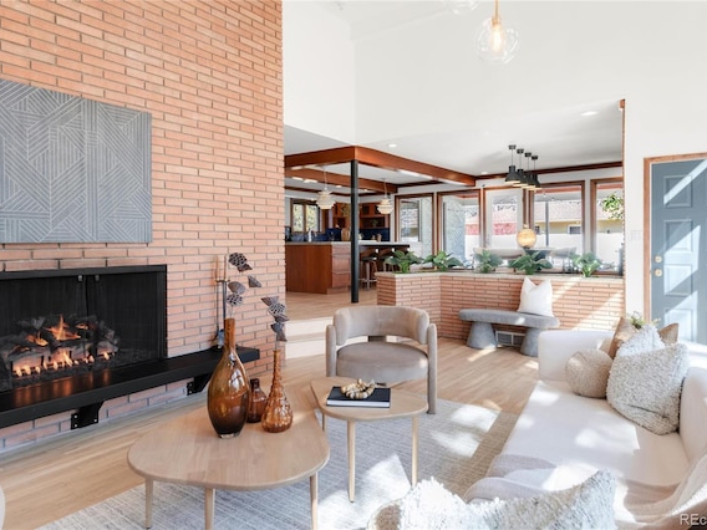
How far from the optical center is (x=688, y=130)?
4.38 m

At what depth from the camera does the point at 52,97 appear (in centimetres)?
304

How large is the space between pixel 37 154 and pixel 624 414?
11.7ft

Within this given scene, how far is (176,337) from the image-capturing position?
12.4ft

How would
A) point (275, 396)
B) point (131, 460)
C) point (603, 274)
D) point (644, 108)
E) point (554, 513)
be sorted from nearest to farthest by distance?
point (554, 513), point (131, 460), point (275, 396), point (644, 108), point (603, 274)

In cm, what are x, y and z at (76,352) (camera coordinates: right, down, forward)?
(-188, 60, 327)

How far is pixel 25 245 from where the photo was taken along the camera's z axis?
2958 mm

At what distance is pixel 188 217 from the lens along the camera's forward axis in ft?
12.7

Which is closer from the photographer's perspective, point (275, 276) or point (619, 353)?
point (619, 353)

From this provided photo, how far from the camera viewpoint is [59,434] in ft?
10.0

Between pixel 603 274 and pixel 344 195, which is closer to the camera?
pixel 603 274

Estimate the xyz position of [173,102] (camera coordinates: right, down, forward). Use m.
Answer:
(-1.40, -1.27, 3.74)

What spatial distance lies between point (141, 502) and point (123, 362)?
1495 millimetres

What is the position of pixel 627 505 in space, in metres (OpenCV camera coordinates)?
(0.80, 0.70, 1.37)

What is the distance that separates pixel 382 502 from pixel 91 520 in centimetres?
127

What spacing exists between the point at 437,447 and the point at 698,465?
1739 mm

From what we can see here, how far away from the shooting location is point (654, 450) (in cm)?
185

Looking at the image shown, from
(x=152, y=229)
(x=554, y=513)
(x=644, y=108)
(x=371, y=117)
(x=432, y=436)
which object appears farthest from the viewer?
(x=371, y=117)

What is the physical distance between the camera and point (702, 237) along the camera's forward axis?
14.4 feet

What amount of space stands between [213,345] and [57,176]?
5.69 feet

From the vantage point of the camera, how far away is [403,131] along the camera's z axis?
20.6 feet

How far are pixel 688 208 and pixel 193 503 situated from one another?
188 inches

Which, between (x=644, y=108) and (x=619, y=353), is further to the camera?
(x=644, y=108)
